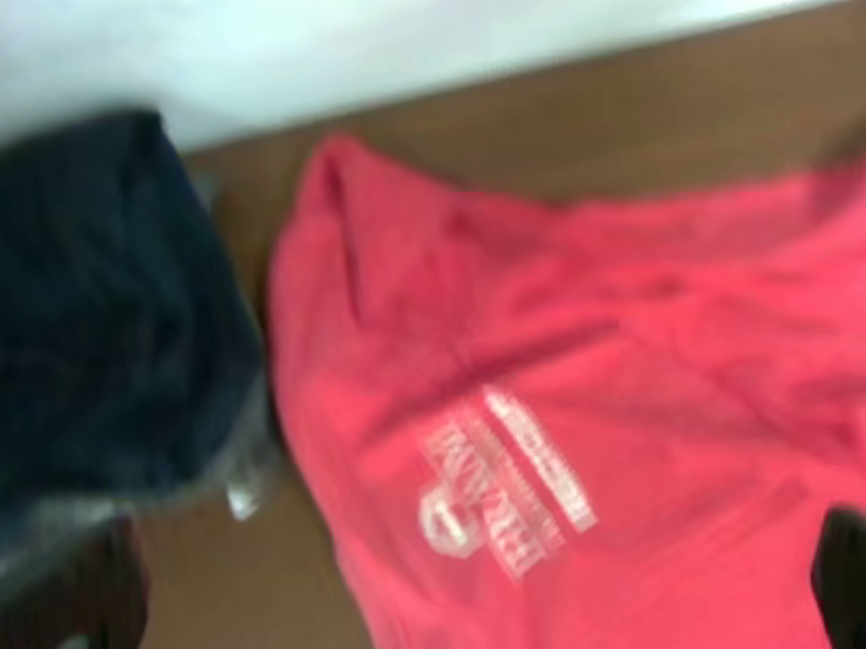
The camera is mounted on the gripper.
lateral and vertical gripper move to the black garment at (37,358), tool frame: left: 26.5 centimeters, down: 13.5 centimeters
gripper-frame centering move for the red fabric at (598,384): right: 7.5 centimeters, down: 17.6 centimeters
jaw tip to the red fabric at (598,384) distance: 37.0 centimeters
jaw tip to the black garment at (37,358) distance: 40.7 centimeters
